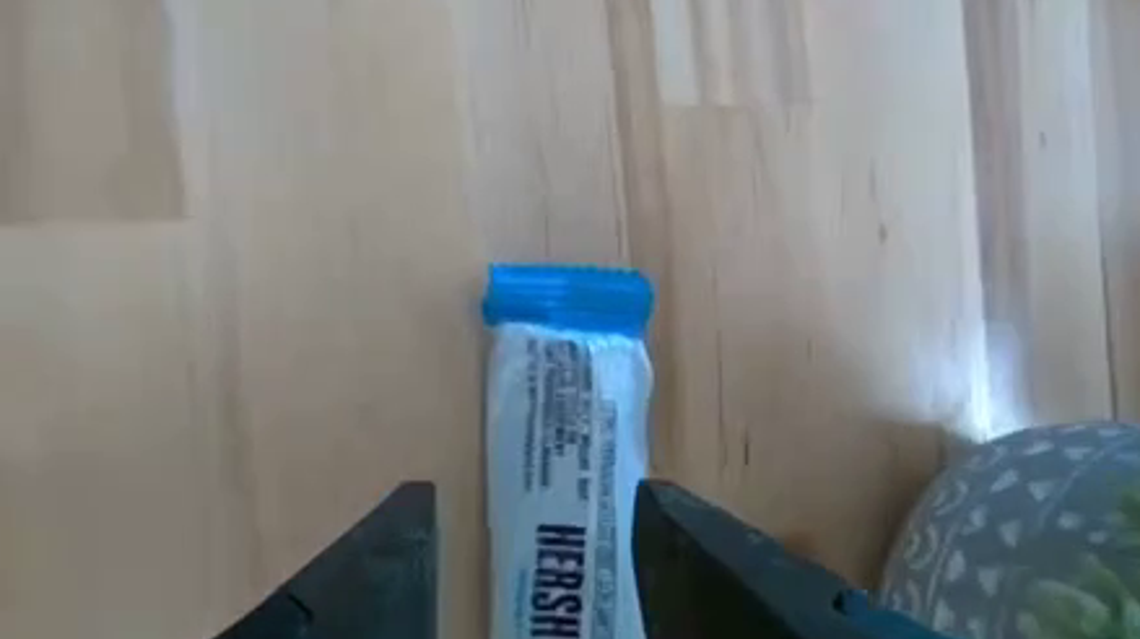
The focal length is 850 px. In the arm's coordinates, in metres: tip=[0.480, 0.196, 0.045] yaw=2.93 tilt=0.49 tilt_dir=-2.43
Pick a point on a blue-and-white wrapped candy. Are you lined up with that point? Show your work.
Blue-and-white wrapped candy: pixel (567, 515)
Going straight down, the gripper lands at: (443, 477)
Gap right in the picture: about 0.017 m
Gap up in the picture: about -0.006 m
Picture right, in the arm's axes = (cos(yaw), sin(yaw)) = (cos(2.93), sin(2.93)) = (-0.978, 0.210)
Picture up, in the arm's axes = (-sin(yaw), cos(yaw)) = (-0.210, -0.978)
Move = gap right * picture right + gap up * picture up = 0.017 * (-0.978, 0.210) + (-0.006) * (-0.210, -0.978) = (-0.015, 0.009) m
Goal = tip + move = (0.480, 0.196) + (-0.015, 0.009) = (0.465, 0.205) m
Distance to move = sqrt((-0.015)^2 + 0.009^2) = 0.017 m
Lined up (within 0.02 m)? 0.017 < 0.02, so yes
